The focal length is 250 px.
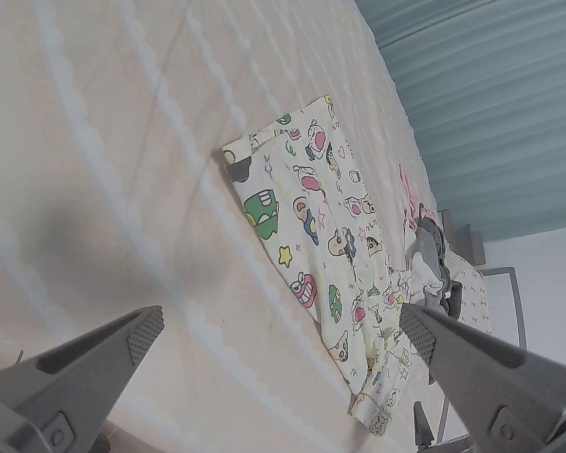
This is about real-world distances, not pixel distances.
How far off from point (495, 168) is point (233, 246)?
1.864 meters

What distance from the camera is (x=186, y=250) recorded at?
0.631 feet

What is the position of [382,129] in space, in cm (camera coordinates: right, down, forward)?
(30.0, -28.4, 69.1)

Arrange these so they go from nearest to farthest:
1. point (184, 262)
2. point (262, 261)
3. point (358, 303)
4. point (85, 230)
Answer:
1. point (85, 230)
2. point (184, 262)
3. point (262, 261)
4. point (358, 303)

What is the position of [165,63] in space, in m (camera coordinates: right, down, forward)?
(-0.109, -0.146, 0.187)

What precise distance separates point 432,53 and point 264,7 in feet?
4.159

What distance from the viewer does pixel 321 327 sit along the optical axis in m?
0.306

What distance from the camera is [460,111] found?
1.214 metres

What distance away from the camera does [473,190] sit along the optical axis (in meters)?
1.534

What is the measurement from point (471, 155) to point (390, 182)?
1.241m

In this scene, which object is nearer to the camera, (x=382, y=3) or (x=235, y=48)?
(x=235, y=48)

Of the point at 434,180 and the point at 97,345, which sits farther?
the point at 434,180

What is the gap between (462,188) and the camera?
5.108 feet

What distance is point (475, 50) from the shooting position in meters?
0.942

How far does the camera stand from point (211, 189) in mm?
217

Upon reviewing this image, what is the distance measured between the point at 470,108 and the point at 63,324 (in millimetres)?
1783

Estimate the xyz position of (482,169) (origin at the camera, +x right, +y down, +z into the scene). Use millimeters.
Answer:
(1338, -332, 1395)

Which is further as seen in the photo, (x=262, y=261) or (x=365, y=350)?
(x=365, y=350)

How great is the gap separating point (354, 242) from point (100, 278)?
36.8cm

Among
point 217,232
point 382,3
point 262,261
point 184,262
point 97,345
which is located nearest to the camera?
point 97,345

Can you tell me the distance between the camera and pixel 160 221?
0.585 ft

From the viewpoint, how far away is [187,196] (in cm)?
19.8

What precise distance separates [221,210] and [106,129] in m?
0.116
